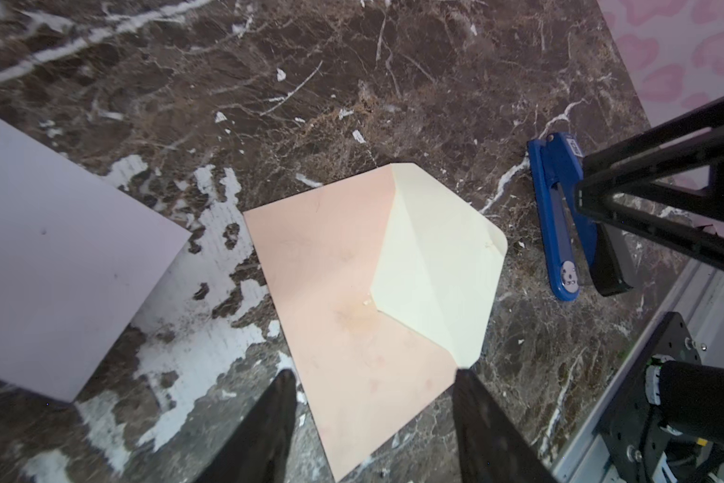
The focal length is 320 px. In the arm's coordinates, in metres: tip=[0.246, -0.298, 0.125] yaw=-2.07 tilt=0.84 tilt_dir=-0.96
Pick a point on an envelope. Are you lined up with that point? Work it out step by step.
Envelope: pixel (381, 256)
Spot straight below the gripper: (287, 343)
Offset right in the picture: about 0.063 m
Offset up in the picture: about 0.051 m
Picture right, in the arm's axes = (cos(yaw), sin(yaw)) = (cos(-2.07), sin(-2.07)) = (-0.479, -0.878)
Picture up, in the arm's axes = (-sin(yaw), cos(yaw)) = (0.878, -0.479)
Move = offset right * picture right + offset up * picture up = 0.063 * (-0.479, -0.878) + 0.051 * (0.878, -0.479) = (0.015, -0.080) m
Target = tip + move = (0.246, -0.298) + (0.015, -0.080) = (0.261, -0.378) m
Length of the move = sqrt(0.015^2 + (-0.080)^2) = 0.081 m
Lined up (within 0.02 m)? 0.081 >= 0.02, so no
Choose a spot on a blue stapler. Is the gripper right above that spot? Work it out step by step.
Blue stapler: pixel (556, 169)
Spot straight below the gripper: (287, 343)
Offset right in the picture: about 0.244 m
Offset up in the picture: about 0.134 m
Picture right, in the arm's axes = (cos(yaw), sin(yaw)) = (cos(-2.07), sin(-2.07)) = (-0.479, -0.878)
Picture up, in the arm's axes = (-sin(yaw), cos(yaw)) = (0.878, -0.479)
Move = offset right * picture right + offset up * picture up = 0.244 * (-0.479, -0.878) + 0.134 * (0.878, -0.479) = (0.001, -0.278) m
Target = tip + move = (0.246, -0.298) + (0.001, -0.278) = (0.247, -0.576) m
Length of the move = sqrt(0.001^2 + (-0.278)^2) = 0.278 m
Lined up (within 0.02 m)? 0.278 >= 0.02, so no
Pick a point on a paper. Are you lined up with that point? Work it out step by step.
Paper: pixel (54, 254)
Spot straight below the gripper: (287, 343)
Offset right in the picture: about -0.113 m
Offset up in the picture: about 0.043 m
Picture right, in the arm's axes = (cos(yaw), sin(yaw)) = (cos(-2.07), sin(-2.07)) = (-0.479, -0.878)
Picture up, in the arm's axes = (-sin(yaw), cos(yaw)) = (0.878, -0.479)
Move = offset right * picture right + offset up * picture up = -0.113 * (-0.479, -0.878) + 0.043 * (0.878, -0.479) = (0.092, 0.079) m
Target = tip + move = (0.246, -0.298) + (0.092, 0.079) = (0.338, -0.219) m
Length of the move = sqrt(0.092^2 + 0.079^2) = 0.121 m
Lined up (within 0.02 m)? 0.121 >= 0.02, so no
